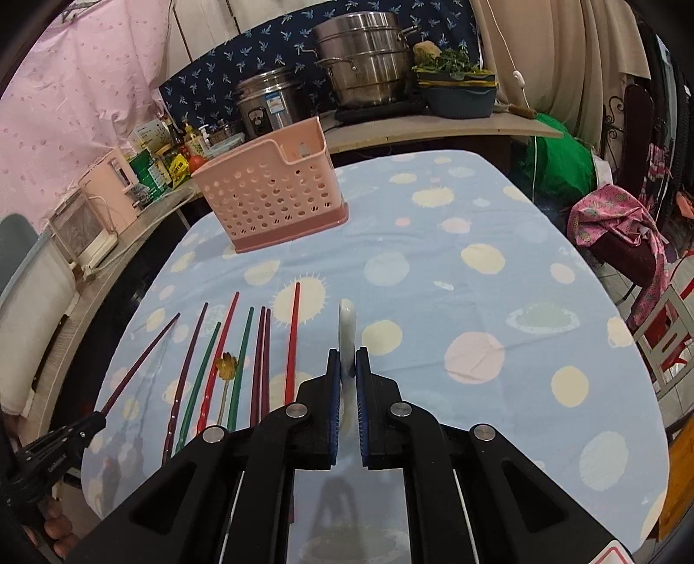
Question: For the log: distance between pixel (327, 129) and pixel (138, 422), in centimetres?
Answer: roughly 82.1 cm

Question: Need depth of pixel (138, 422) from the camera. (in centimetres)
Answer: roughly 21.7 cm

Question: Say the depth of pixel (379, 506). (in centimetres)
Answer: roughly 13.4 cm

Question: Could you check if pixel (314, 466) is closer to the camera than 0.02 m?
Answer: no

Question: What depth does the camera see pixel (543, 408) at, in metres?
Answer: roughly 0.142 m

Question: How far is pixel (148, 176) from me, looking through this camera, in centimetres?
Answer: roughly 66.5 cm

